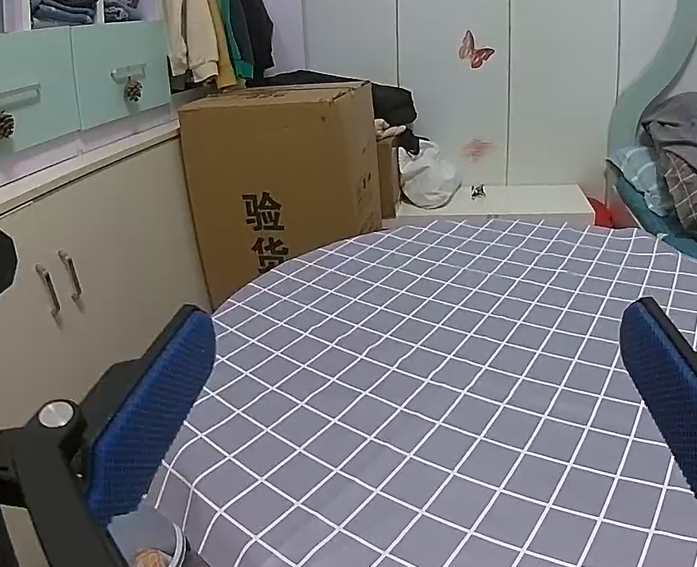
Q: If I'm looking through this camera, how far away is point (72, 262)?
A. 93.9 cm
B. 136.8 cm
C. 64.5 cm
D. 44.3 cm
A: A
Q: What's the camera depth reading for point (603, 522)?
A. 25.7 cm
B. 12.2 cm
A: A
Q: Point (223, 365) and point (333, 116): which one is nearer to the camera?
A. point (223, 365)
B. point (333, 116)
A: A
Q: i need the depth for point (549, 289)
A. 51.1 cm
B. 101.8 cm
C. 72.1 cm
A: A
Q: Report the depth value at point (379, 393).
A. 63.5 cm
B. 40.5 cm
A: B
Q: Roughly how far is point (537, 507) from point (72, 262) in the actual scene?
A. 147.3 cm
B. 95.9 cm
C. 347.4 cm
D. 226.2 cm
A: B
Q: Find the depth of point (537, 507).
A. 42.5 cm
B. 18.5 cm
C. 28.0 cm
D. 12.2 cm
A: C
